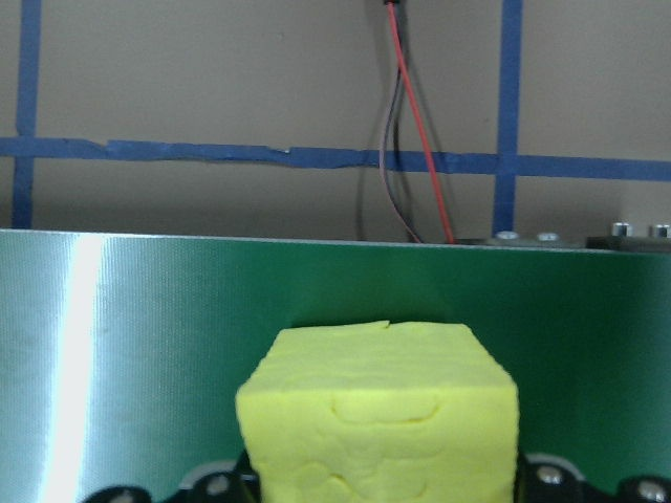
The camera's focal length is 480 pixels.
- From where this photo was taken, how far away is point x=456, y=264? Roughly is fine. Tell me briefly.
- In camera coordinates, point x=456, y=264 has a depth of 17 cm.
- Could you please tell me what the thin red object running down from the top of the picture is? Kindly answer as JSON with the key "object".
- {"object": "wire"}
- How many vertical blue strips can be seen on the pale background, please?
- Two vertical strips
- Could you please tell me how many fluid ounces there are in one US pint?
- 16 US fluid ounces
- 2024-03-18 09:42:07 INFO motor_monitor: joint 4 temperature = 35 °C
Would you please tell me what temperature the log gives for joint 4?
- The log gives a temperature of 35 °C for joint 4.
- What is the distance between the camera and point x=428, y=82? Roughly is fine. Tell me briefly.
- Point x=428, y=82 is at a depth of 24 cm.
- Which one is farther, camera-wise: the green belt located at x=316, y=304 or the block located at x=380, y=410? Answer in a sentence.
- Between the green belt located at x=316, y=304 and the block located at x=380, y=410, the object deeper in the scene is the green belt.
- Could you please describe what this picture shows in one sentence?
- A pale yellow block with rounded marks on its front sits in front of a shiny green surface, with blue strips crossing a pale background and a few thin wires hanging down behind.
